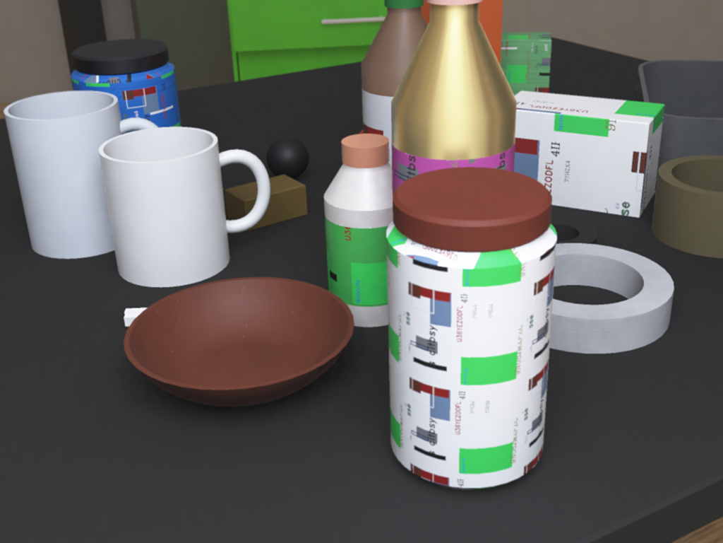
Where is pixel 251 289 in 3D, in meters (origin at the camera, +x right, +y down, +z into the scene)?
(-0.072, 0.012, 0.596)

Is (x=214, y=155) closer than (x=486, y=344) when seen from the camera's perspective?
No

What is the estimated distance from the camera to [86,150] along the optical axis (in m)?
0.684

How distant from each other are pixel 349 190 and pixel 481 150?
10.9 centimetres

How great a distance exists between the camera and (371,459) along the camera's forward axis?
473 mm

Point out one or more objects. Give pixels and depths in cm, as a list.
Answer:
- box (589, 150): 74.6 cm

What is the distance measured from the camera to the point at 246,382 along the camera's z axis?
0.536 meters

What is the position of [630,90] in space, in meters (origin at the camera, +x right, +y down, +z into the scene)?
(0.326, -0.219, 1.107)

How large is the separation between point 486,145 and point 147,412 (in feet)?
0.791

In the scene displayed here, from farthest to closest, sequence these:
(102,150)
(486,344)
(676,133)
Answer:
(676,133), (102,150), (486,344)

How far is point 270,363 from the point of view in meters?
0.555

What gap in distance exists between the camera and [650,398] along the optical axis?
1.691 feet

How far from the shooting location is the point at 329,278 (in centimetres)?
60.7

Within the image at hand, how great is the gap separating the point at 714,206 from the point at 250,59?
199.7cm

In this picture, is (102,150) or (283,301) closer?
(283,301)

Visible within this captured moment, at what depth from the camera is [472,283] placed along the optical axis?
0.394 meters

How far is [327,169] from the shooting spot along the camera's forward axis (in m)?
0.884

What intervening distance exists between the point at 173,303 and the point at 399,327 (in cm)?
20.3
